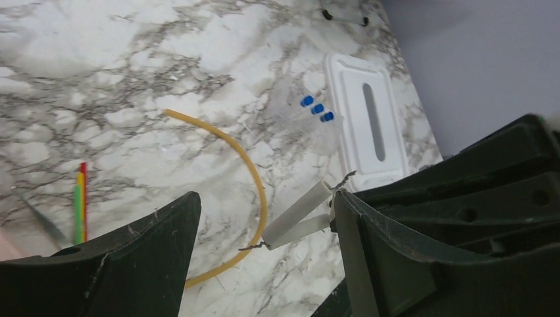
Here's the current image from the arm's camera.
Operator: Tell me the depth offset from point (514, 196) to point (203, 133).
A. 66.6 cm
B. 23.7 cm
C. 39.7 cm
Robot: B. 23.7 cm
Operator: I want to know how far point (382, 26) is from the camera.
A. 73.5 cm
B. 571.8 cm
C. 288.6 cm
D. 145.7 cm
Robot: A. 73.5 cm
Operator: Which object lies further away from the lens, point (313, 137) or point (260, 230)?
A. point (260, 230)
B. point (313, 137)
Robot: B. point (313, 137)
